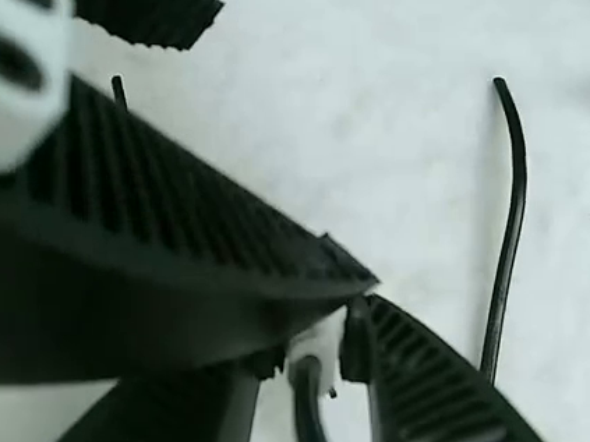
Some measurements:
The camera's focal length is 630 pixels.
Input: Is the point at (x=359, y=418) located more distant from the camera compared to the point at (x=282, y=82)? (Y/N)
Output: N
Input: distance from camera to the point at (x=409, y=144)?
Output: 243 mm
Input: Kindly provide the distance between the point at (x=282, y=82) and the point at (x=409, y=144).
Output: 58 mm
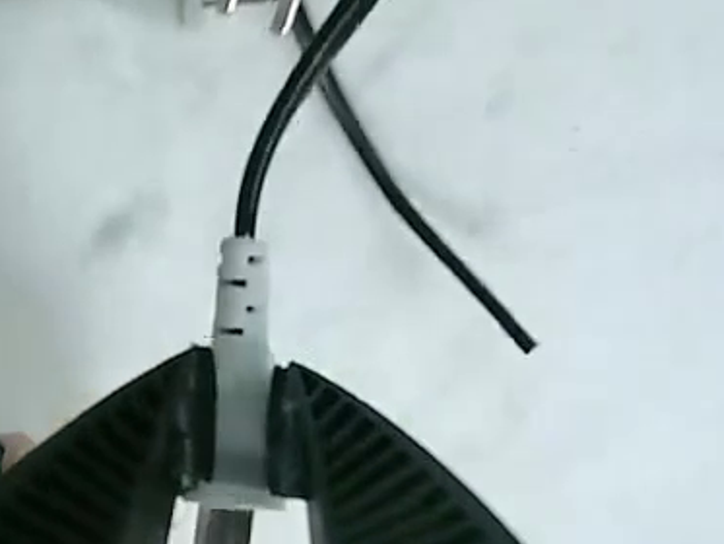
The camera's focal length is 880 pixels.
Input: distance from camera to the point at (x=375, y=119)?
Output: 208 mm
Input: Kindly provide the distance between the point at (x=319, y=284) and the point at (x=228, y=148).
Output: 42 mm
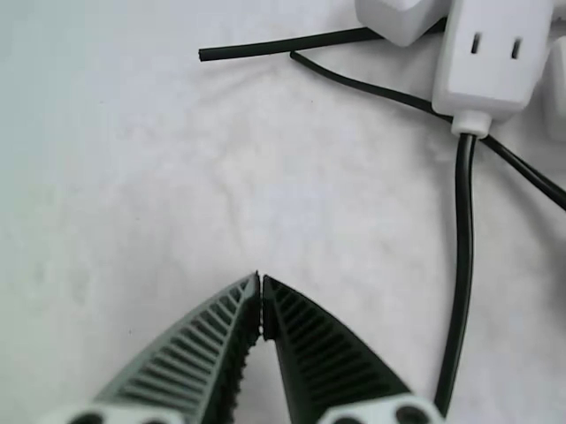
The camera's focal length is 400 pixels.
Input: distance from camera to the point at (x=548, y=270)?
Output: 121 mm
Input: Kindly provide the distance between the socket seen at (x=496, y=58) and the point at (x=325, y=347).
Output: 98 mm
